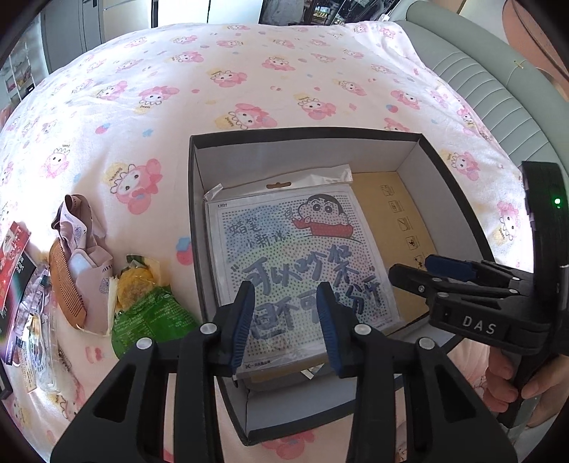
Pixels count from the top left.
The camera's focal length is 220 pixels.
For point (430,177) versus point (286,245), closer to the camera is point (286,245).
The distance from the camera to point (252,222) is two hundred eighteen millimetres.
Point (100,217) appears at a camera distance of two hundred five millimetres.
